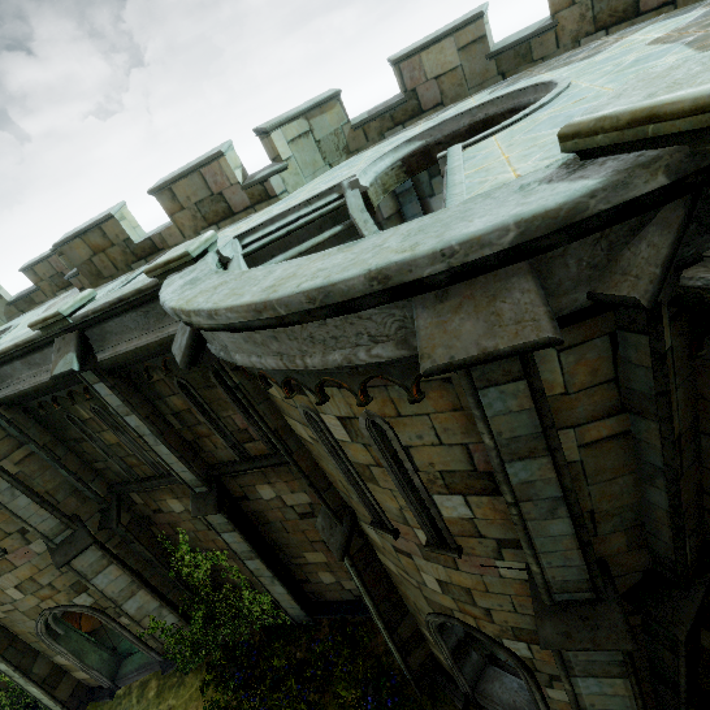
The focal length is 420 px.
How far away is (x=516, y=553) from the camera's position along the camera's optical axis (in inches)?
201

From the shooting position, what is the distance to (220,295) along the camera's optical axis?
4.14m

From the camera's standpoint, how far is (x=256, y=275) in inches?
164

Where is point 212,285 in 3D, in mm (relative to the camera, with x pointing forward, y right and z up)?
(4707, -1591, 777)

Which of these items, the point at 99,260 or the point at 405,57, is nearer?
the point at 405,57

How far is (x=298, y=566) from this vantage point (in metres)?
11.7

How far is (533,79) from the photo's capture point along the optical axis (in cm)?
760

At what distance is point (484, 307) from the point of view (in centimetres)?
277

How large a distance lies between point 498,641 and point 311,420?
489cm

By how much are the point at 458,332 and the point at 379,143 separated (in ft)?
29.8

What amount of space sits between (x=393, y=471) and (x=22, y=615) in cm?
1325

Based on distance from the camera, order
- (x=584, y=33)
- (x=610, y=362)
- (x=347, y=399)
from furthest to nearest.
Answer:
(x=584, y=33)
(x=347, y=399)
(x=610, y=362)

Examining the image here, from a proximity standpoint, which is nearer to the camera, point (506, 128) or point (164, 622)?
point (506, 128)

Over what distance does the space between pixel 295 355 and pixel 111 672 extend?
15688 mm

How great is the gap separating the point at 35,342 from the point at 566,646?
10.3m

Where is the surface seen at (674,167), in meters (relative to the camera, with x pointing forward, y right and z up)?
(2.26, 1.76, 1.03)

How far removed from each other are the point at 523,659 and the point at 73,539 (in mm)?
11014

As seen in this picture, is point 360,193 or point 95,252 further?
point 95,252

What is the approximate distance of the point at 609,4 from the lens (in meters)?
7.77

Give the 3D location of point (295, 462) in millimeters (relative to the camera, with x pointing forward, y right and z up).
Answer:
(6514, -920, -1684)

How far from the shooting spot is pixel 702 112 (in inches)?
80.6

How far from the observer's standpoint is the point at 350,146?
1050 cm

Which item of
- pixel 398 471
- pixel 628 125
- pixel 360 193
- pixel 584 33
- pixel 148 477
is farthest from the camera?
pixel 148 477
